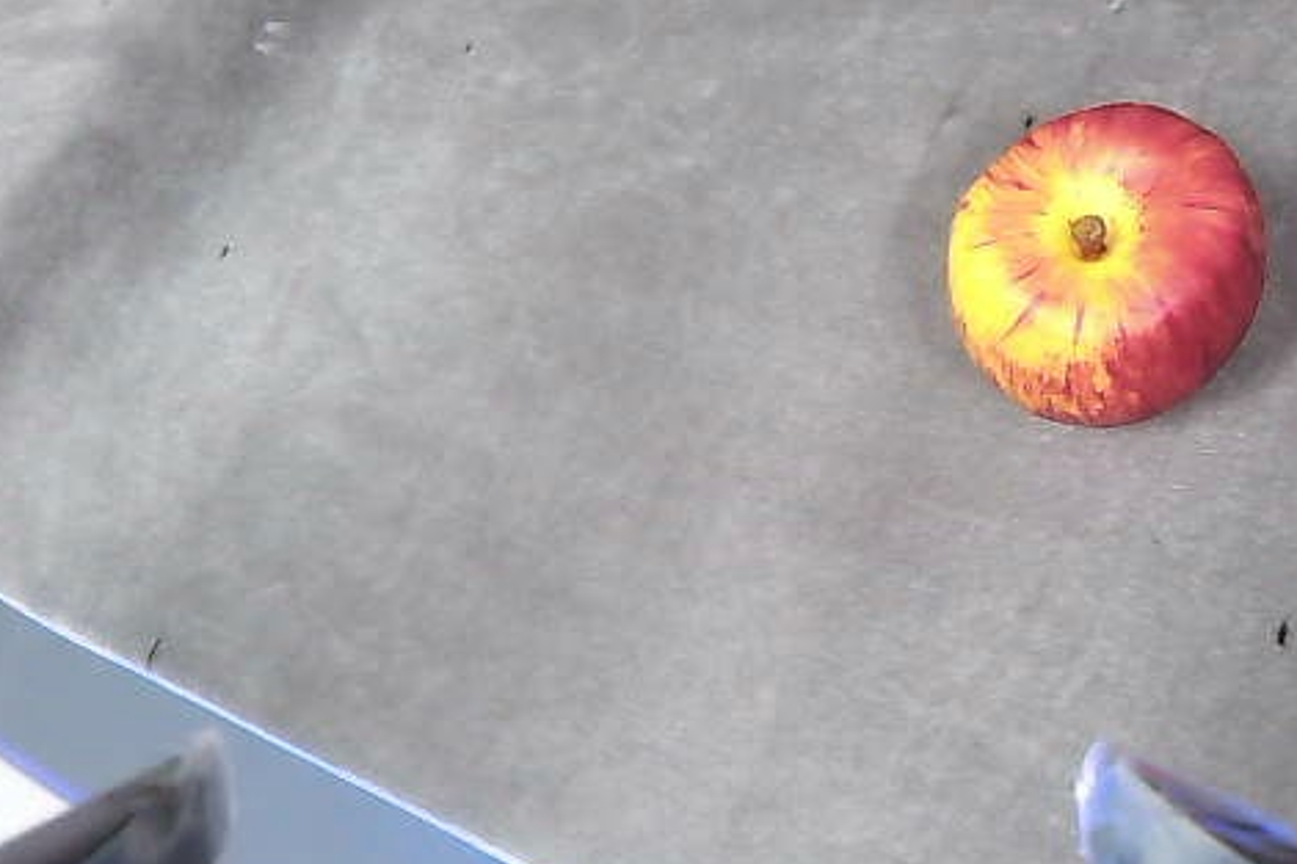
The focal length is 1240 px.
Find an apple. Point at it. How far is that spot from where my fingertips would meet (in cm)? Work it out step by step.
Where the fingertips would meet: at (663, 779), depth ~ 13.4 cm
Apple: at (1107, 263), depth ~ 27.8 cm
Ahead = object depth - fingertip depth = 27.8 - 13.4 = 14.4 cm
Right of the fingertips ~ 9.9 cm
Down from the fingertips ~ -8.8 cm
Total distance = sqrt(ahead**2 + right**2 + down**2) = sqrt(14.4**2 + 9.9**2 + (-8.8)**2) = 19.6 cm
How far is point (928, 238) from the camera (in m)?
0.367
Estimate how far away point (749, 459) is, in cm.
36.6
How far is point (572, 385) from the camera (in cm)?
39.9
